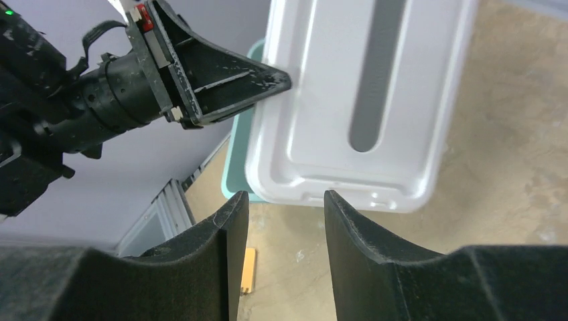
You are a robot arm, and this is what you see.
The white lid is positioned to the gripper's right.
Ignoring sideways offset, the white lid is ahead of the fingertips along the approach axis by one hundred sixty-three millimetres.
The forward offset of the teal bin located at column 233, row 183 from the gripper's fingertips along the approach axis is one hundred seventy-nine millimetres.
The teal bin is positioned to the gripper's left.
